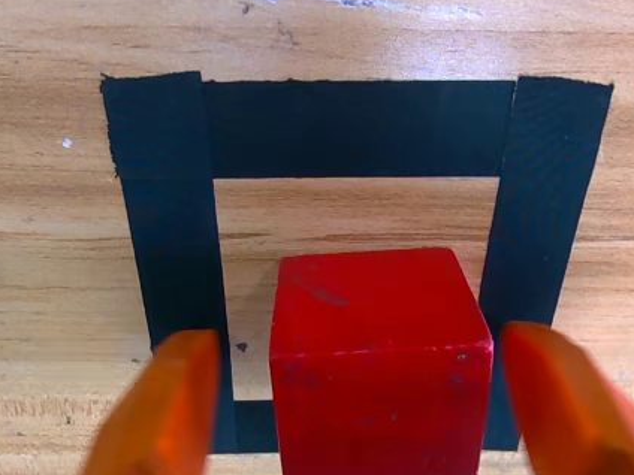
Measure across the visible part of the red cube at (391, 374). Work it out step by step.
Actual size: about 4.1 cm
Endpoints: (273, 380), (491, 369)
Size in pixels = sqrt((491 - 273)^2 + (380 - 369)^2) = 218 px
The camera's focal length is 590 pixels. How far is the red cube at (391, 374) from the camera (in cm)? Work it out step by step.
Depth = focal length * actual size / size in pixels = 590 * 4.1 / 218 = 11.1 cm
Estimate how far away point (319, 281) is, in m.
0.132
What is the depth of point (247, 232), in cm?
13.4
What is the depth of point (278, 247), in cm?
13.6
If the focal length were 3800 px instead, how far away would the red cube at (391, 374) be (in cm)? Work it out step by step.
Depth = focal length * actual size / size in pixels = 3800 * 4.1 / 218 = 71.5 cm
